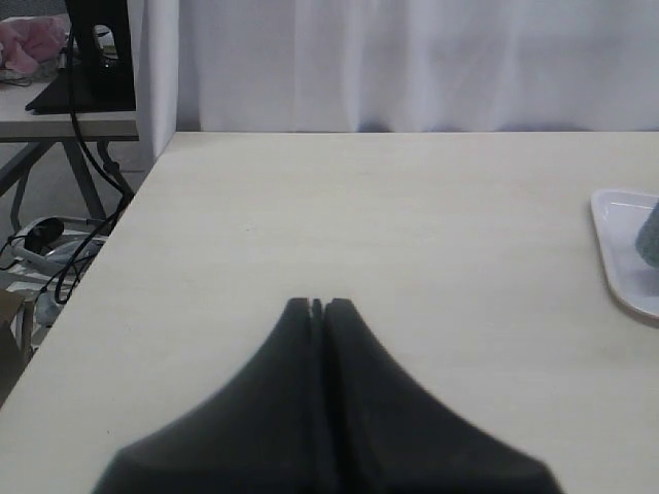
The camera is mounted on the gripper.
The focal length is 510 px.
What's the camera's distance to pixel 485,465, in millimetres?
56
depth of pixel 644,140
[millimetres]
628
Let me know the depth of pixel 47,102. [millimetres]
814
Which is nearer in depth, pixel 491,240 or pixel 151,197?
pixel 491,240
